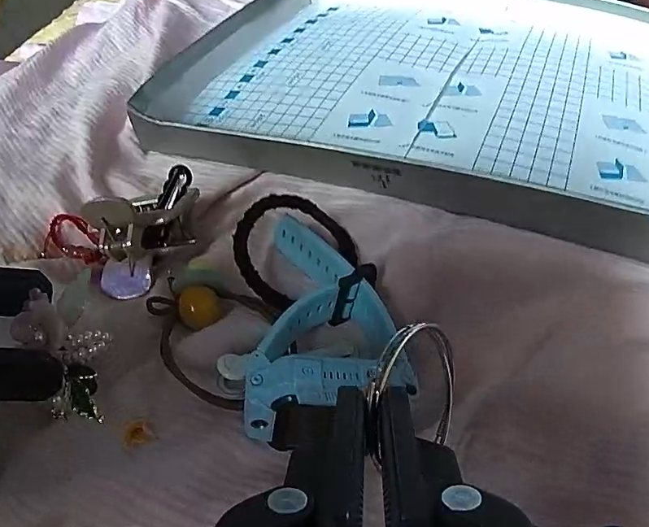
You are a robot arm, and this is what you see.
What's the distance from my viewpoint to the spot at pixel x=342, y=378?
14.3 centimeters
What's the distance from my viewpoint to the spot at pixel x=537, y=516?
12.7 centimeters
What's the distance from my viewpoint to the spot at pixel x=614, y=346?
16.2 centimeters
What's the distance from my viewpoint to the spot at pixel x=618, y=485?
12.7 centimeters
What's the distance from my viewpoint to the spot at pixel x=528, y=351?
16.9 centimeters
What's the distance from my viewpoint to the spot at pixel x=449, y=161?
25.2 centimeters
